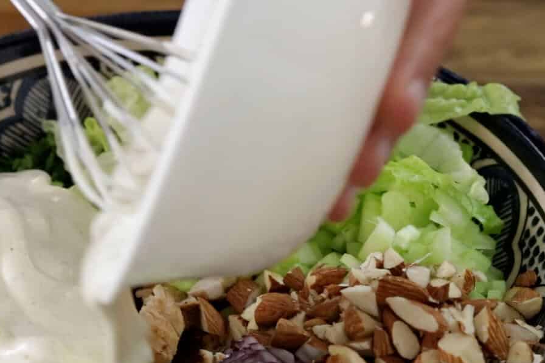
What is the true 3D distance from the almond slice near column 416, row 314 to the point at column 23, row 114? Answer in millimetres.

roughly 203 millimetres

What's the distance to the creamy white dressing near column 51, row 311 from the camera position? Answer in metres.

roughly 0.468 metres

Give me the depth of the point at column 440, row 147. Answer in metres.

roughly 0.523 metres

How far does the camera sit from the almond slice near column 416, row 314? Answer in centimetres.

roughly 44.9 centimetres

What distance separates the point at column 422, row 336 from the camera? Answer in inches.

roughly 17.8 inches

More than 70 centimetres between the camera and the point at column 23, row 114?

no

